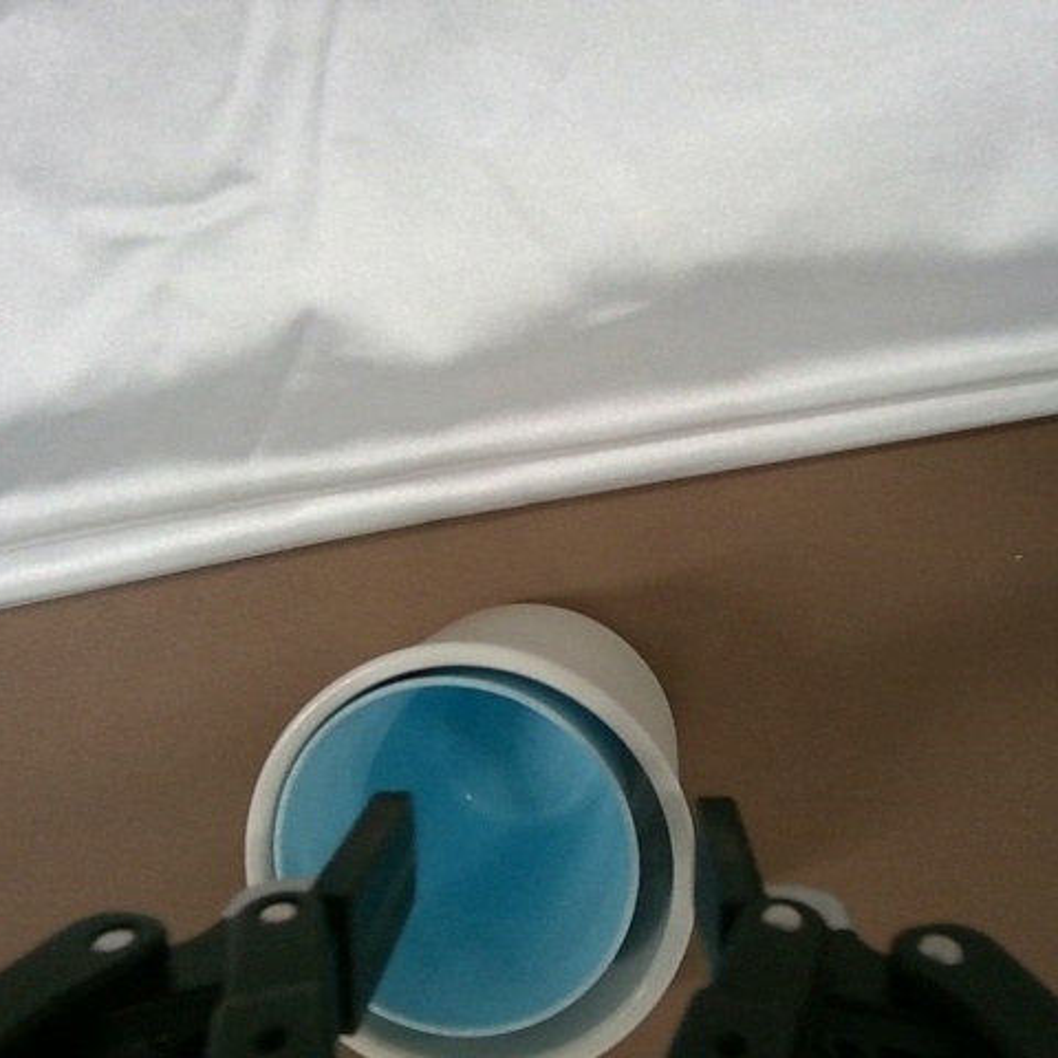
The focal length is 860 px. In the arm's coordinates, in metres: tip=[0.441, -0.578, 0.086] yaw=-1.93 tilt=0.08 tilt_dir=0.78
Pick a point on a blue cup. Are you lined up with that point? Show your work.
Blue cup: pixel (514, 776)
Where the gripper would land: (590, 743)
Error right in the image ≈ -0.023 m
Error up in the image ≈ -0.011 m
Image right, in the arm's axes = (cos(yaw), sin(yaw)) = (cos(-1.93), sin(-1.93)) = (-0.352, -0.936)
Image up, in the arm's axes = (-sin(yaw), cos(yaw)) = (0.936, -0.352)
Move = error right · image right + error up · image up = -0.023 · (-0.352, -0.936) + (-0.011) · (0.936, -0.352) = (-0.002, 0.025) m
Target = tip + move = (0.441, -0.578) + (-0.002, 0.025) = (0.439, -0.553) m
Length of the move = √((-0.002)² + 0.025²) = 0.025 m
Lined up (within 0.02 m)? 0.025 ≥ 0.02, so no
